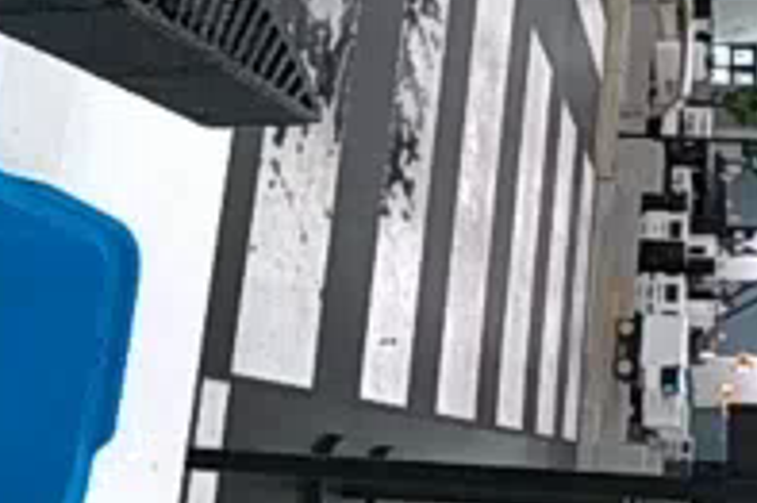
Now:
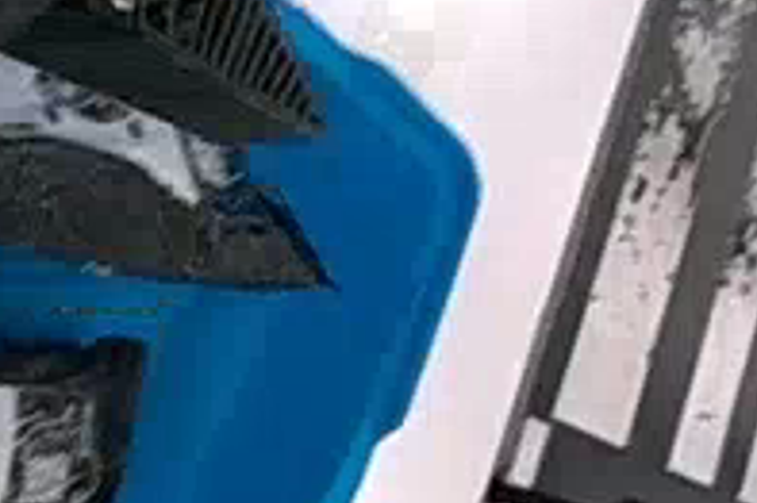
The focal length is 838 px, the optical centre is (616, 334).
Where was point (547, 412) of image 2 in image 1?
[226, 371]
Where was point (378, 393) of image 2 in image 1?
[87, 419]
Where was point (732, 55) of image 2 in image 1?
out of view
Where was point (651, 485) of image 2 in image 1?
[345, 418]
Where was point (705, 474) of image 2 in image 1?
[397, 396]
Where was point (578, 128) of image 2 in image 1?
[206, 152]
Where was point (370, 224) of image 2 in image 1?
[48, 290]
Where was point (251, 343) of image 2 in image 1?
out of view
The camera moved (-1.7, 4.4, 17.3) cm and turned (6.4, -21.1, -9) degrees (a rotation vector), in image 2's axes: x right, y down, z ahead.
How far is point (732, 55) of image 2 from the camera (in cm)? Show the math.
Match in image 1: out of view, so can't triangulate
Depth ≈ 250.8 cm
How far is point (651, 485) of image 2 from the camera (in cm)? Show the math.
Match in image 1: (345, 418)
Lens distortion: small
With the camera's turn undone = (345, 418) rotated by (-6.4, 21.1, 9) degrees = (643, 490)
Disparity in x = 643 − 651 = -8 px, too small to triangulate
Depth ≈ 252.2 cm
